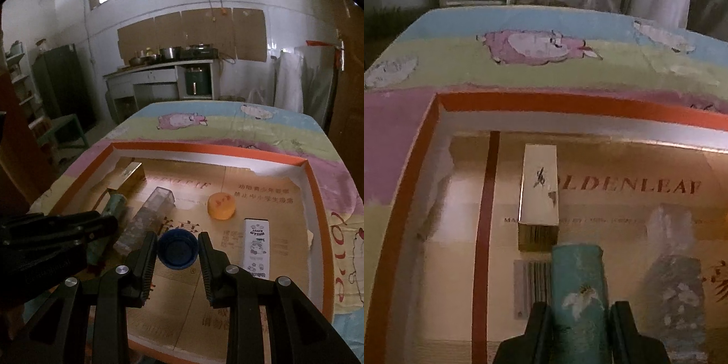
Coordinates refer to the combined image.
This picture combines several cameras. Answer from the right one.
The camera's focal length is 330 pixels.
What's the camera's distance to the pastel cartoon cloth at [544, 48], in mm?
332 mm
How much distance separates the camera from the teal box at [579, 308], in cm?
11.5 cm
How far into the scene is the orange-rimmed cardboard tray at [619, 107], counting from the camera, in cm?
20.4 cm
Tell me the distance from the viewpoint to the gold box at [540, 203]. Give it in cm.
15.0 cm
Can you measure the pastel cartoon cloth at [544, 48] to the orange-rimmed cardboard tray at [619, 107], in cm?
16.7 cm
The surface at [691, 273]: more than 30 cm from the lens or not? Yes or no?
no
